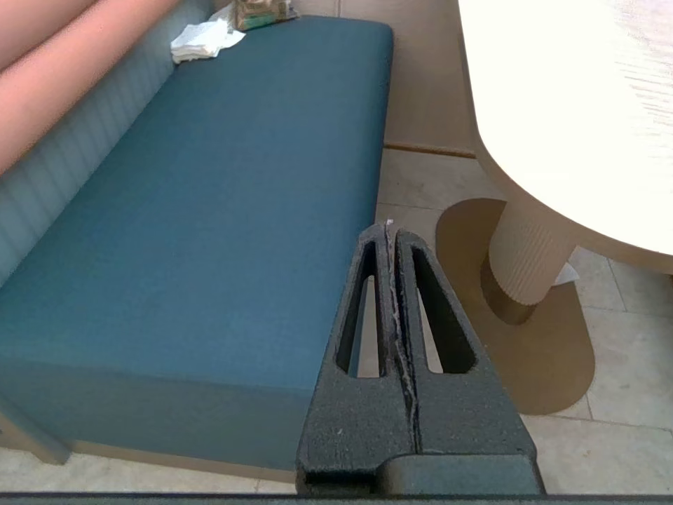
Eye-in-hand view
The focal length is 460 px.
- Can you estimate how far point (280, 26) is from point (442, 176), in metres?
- That's roughly 0.741 m.
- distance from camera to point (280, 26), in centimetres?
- About 126.3 cm.
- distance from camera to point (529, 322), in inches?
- 46.4 in, roughly.
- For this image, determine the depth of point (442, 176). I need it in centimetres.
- I'd say 164.1 cm.
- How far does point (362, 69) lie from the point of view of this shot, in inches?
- Roughly 43.1 in.
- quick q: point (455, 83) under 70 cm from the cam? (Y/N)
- N
